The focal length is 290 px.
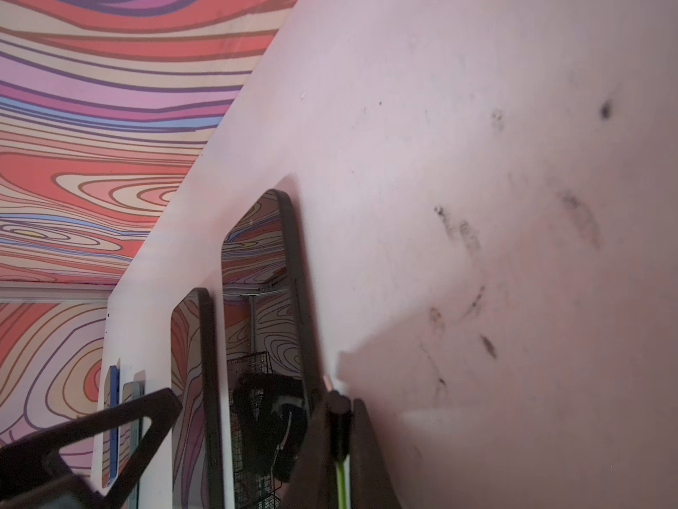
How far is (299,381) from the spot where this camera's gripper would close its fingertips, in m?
0.028

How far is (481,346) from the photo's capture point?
0.249ft

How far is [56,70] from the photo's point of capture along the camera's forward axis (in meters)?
0.233

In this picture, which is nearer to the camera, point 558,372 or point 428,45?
point 558,372

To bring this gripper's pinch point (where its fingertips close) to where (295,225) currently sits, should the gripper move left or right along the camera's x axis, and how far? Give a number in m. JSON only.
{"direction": "left", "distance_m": 0.023}

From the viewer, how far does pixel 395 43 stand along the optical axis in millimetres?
109

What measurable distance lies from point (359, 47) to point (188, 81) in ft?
0.651

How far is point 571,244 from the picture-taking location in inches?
2.53

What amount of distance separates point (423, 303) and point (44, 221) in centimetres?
57.9

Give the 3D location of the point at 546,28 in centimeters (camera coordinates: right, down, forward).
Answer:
(5.4, -5.4, 7.3)

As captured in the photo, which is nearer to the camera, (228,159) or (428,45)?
(428,45)

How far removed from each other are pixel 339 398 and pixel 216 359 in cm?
13.0

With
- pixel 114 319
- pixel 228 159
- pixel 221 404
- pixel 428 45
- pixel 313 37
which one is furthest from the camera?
pixel 114 319

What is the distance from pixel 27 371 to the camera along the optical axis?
60.3 cm

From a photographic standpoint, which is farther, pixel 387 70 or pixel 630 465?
pixel 387 70

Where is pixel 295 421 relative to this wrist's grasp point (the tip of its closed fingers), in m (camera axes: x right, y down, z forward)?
(-0.020, 0.013, 0.022)

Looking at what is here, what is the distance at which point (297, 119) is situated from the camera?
0.506 ft

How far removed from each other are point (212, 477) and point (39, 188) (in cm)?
40.8

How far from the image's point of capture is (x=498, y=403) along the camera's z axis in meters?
0.072

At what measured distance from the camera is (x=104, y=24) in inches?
8.16

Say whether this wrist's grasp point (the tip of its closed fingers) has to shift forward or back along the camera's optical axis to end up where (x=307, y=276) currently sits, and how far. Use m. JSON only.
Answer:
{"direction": "forward", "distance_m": 0.037}

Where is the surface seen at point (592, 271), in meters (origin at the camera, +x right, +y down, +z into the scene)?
(0.055, 0.003, 0.061)

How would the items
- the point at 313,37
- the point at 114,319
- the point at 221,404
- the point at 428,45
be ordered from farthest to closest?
the point at 114,319
the point at 221,404
the point at 313,37
the point at 428,45

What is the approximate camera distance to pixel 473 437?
0.075 meters

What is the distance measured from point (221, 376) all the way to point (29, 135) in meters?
0.314

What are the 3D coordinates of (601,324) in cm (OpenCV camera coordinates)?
(5.5, 1.4, 5.9)

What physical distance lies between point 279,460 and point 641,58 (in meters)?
0.162
